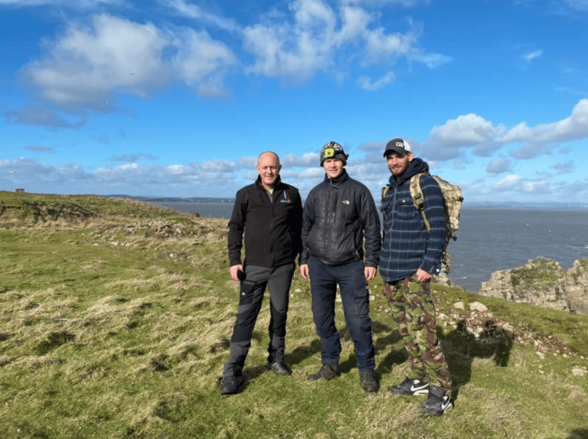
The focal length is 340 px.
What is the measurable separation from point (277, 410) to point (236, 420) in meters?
0.53

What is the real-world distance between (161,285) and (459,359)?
837 centimetres

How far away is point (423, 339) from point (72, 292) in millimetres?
8999

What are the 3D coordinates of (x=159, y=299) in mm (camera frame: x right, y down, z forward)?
(-3675, 2180, 9383)

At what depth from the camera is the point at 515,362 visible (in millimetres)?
8289

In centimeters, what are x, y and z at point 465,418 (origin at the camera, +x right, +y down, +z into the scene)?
(224, 260, 447)

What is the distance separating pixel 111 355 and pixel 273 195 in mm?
3994

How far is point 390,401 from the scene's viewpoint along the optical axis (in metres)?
4.75

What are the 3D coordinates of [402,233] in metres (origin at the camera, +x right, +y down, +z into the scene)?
(1.52, 0.19, 4.77)

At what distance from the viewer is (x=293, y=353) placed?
21.7ft

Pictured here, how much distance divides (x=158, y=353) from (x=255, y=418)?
265 centimetres

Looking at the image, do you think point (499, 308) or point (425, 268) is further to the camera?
point (499, 308)

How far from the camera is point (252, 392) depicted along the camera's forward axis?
4930mm

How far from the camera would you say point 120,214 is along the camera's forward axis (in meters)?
35.6

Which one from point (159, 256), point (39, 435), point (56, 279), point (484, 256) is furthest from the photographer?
point (484, 256)

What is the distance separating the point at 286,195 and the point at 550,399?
5507mm

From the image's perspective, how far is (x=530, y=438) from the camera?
14.0 ft

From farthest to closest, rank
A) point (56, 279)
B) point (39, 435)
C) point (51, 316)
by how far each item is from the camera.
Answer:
point (56, 279) > point (51, 316) > point (39, 435)

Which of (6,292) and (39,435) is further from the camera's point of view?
(6,292)

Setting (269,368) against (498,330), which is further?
(498,330)

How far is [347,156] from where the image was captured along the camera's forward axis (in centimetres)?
514

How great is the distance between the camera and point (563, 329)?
9664 millimetres

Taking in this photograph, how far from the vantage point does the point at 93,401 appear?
450 cm
